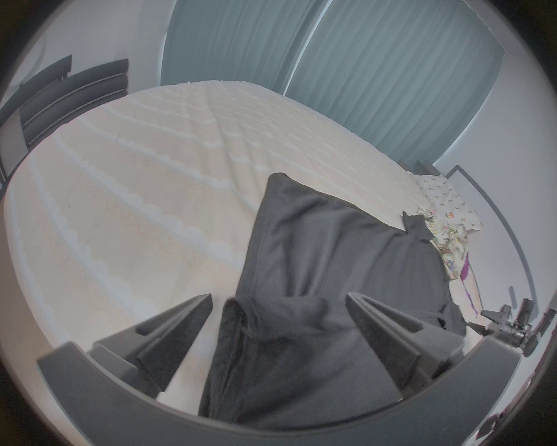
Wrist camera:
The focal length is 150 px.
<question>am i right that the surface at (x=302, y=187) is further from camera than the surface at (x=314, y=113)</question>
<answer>No</answer>
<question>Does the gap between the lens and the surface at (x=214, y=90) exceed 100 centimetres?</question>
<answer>No</answer>
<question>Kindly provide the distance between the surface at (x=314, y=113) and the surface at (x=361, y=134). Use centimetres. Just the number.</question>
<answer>78.5</answer>
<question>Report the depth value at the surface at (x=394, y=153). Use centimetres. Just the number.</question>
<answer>131.9</answer>
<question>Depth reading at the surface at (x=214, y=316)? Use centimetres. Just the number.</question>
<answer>10.2</answer>
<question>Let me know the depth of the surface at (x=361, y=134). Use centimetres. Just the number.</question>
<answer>126.9</answer>
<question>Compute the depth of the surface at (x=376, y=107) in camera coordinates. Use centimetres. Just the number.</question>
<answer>104.0</answer>
